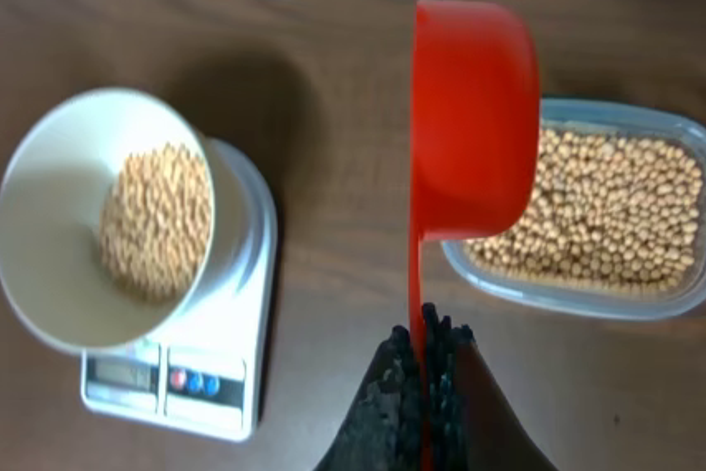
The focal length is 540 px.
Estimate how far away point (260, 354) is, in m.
0.40
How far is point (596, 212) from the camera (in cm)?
33.4
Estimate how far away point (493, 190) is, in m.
0.10
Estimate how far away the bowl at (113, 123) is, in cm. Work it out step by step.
Real size ≈ 16.1 cm
Opposite edges: (34, 124), (177, 315)
Size in the image = √((177 - 34)² + (315 - 124)²) = 239 px
Depth = focal length × real size / size in the image = 540 × 16.1 / 239 = 36.4 cm
